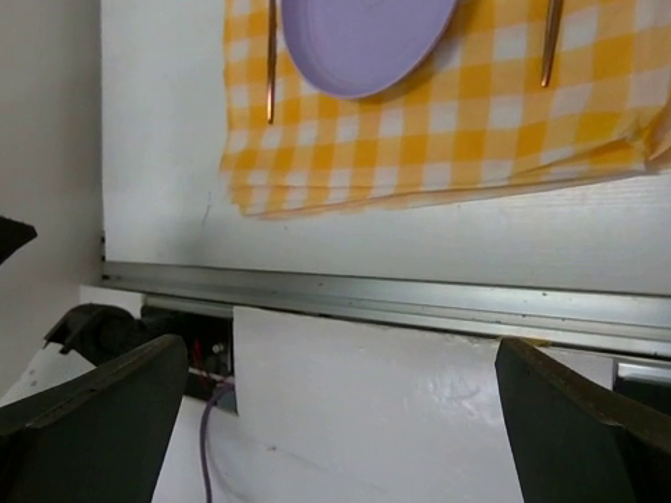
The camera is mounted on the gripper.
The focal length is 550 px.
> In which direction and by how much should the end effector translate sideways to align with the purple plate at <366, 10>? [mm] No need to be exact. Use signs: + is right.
+7
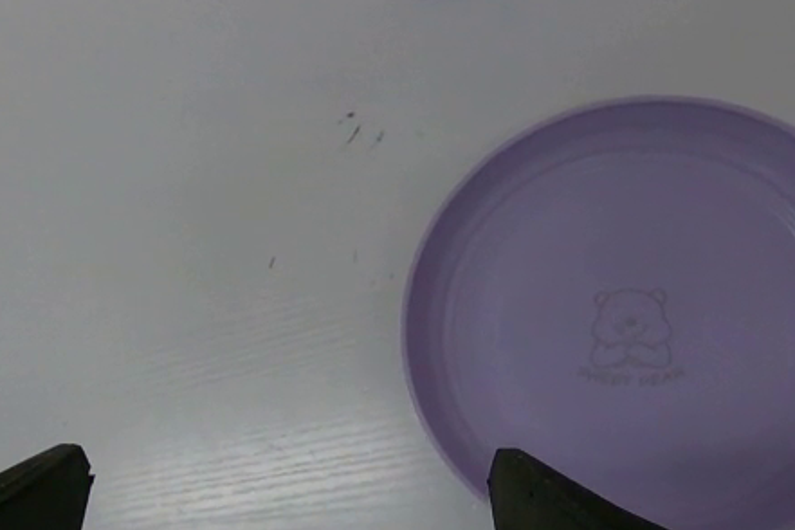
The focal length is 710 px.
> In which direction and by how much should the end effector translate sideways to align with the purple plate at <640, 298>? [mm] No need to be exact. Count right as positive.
+153
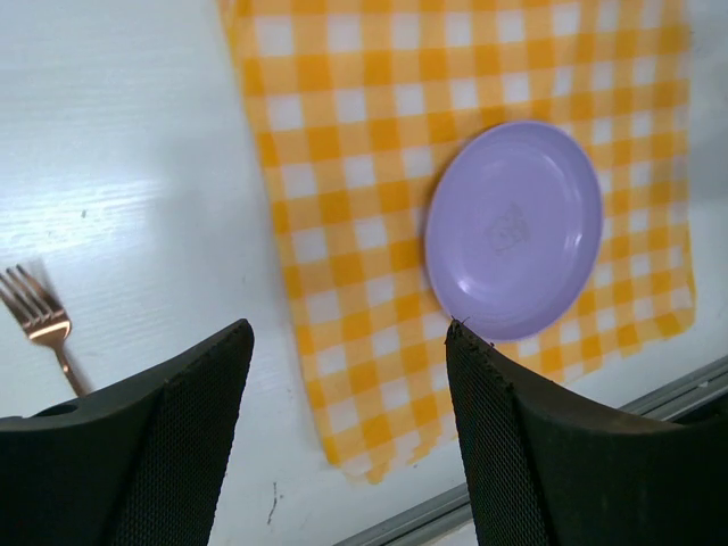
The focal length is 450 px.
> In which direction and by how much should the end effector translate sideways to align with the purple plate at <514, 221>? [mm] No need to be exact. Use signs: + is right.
+146
